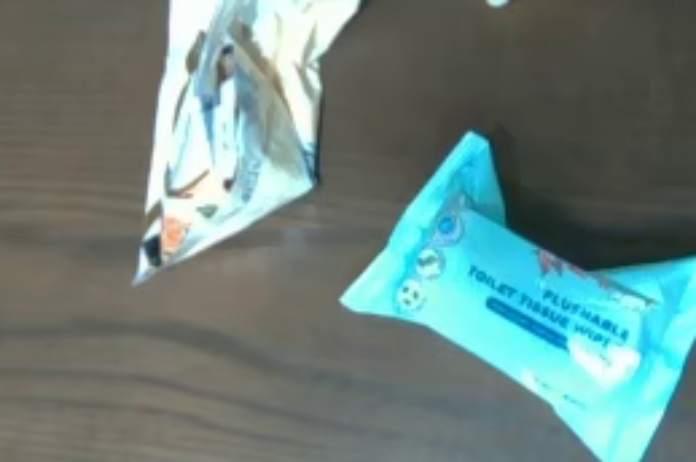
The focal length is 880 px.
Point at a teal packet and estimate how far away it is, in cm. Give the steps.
Position in the image: (584, 334)
Endpoints: (408, 205), (680, 372)
Apparent size = √((680 − 408)² + (372 − 205)²) = 319 px
True size ≈ 11.8 cm
Distance = focal length × true size ÷ apparent size = 880 × 11.8 ÷ 319 = 32.6 cm
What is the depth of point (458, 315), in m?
0.328
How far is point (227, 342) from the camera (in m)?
0.398
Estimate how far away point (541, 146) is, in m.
0.368
